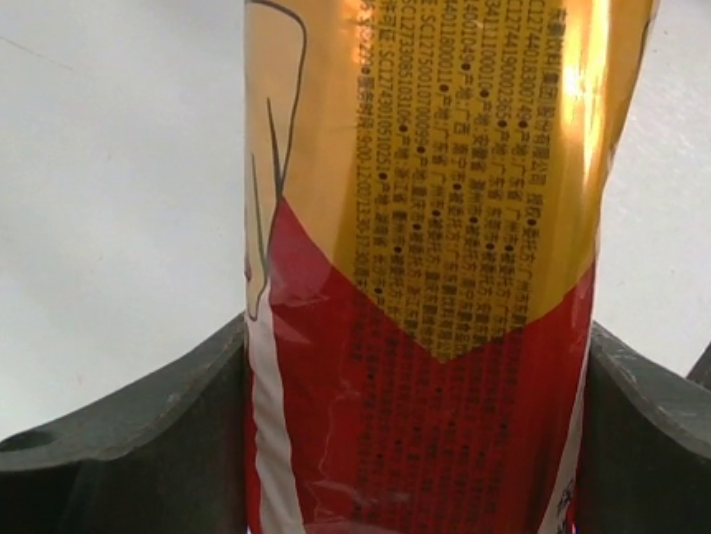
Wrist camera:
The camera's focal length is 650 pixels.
<question>The spot at (339, 79) and the spot at (670, 279): which one is nearer to the camera?</question>
<answer>spot at (339, 79)</answer>
<question>Say whether the spot at (350, 233) is located less than 3.8cm from the camera that shot this. Write 1 for yes and 0 for no.</question>
<answer>0</answer>
<question>How far does the spot at (269, 93) lie from the point of view of this shot? (in centimeters)</question>
<answer>9.1</answer>
<question>Say the depth of the spot at (685, 401). (in centimeters)</question>
<answer>8.5</answer>
<question>Could you work out the distance between the spot at (339, 79) and the spot at (685, 401)? (in centimeters)</question>
<answer>6.4</answer>
<question>how far away is the spot at (673, 508) from the camera in this shot
(in centimeters)</question>
<answer>7.0</answer>
<question>How far into the scene is the spot at (659, 478), counting from the camera? (in centimeters)</question>
<answer>7.4</answer>
<question>distance from the spot at (673, 508) to the spot at (670, 279)? (in centimeters)</question>
<answer>24.4</answer>
